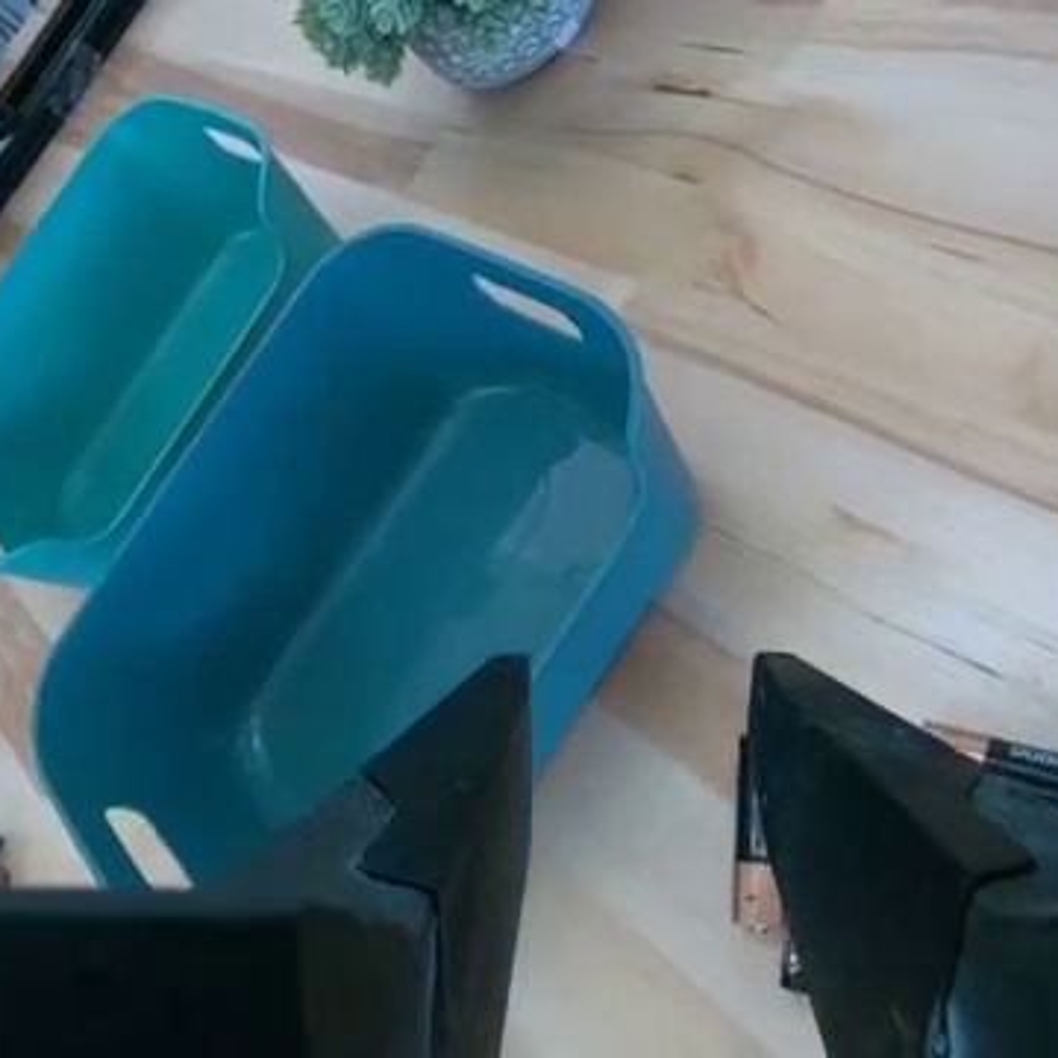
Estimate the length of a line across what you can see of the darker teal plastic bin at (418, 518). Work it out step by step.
Physical size ~ 20.8 cm
Edge pixels: (186, 869), (580, 295)
Apparent size = sqrt((580 - 186)**2 + (869 - 295)**2) = 696 px
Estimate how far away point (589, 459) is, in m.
0.327
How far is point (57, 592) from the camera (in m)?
0.466
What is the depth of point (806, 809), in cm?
8.8
